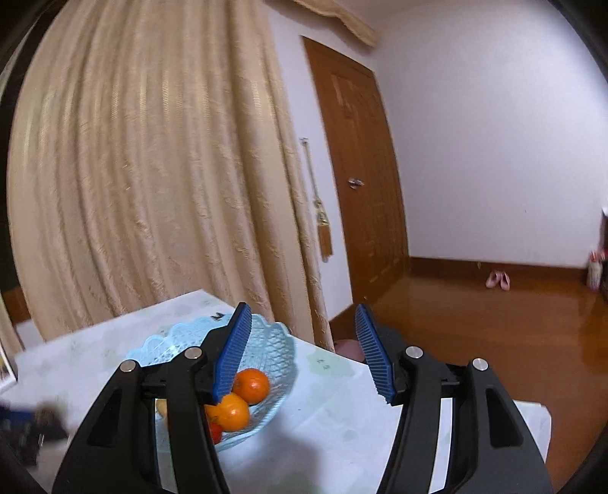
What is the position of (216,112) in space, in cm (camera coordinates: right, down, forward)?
(-32.9, -52.9, 74.8)

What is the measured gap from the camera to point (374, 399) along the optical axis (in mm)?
176

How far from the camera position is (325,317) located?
3.580 feet

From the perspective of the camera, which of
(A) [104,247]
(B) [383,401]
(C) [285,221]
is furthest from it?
(C) [285,221]

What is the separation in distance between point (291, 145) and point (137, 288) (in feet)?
2.734

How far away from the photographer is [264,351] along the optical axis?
0.249 m

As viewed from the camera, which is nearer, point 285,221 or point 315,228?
point 285,221

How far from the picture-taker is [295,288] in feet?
3.240

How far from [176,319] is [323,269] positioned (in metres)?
1.012

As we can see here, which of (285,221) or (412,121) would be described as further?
(412,121)

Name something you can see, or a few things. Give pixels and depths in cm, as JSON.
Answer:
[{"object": "wooden door", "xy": [361, 190], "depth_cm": 162.8}, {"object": "oranges", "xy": [251, 386], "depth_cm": 18.4}, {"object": "basket", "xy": [274, 350], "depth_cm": 23.9}]

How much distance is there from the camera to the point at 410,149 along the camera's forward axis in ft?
6.396

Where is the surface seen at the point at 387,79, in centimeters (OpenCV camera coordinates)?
(89.1, -175.4, 182.0)

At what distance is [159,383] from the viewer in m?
0.060

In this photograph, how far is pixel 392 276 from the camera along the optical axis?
2028 mm

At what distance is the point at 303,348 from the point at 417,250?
7.412ft

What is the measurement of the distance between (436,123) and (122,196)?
236.2 centimetres

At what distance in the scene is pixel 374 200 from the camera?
175.2 cm
